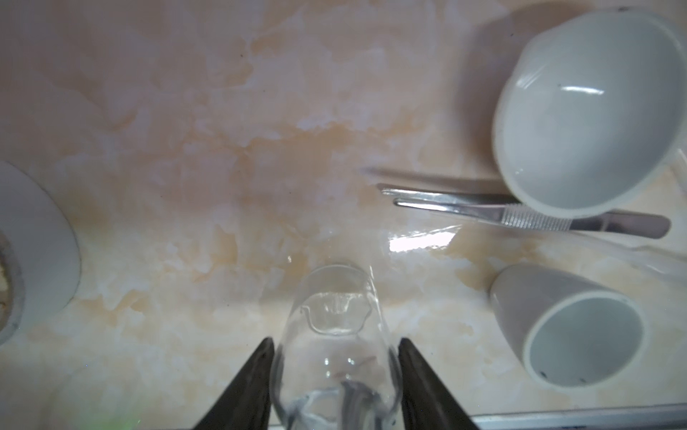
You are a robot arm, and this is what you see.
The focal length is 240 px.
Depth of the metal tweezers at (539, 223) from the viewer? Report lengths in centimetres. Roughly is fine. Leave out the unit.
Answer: 11
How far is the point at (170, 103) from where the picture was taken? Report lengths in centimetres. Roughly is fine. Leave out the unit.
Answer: 11
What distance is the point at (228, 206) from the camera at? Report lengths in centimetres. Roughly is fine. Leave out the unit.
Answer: 12
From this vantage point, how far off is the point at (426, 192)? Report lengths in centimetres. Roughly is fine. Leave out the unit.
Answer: 11
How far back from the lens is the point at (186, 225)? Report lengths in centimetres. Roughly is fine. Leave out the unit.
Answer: 12
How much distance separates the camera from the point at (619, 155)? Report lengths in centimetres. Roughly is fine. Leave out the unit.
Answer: 9
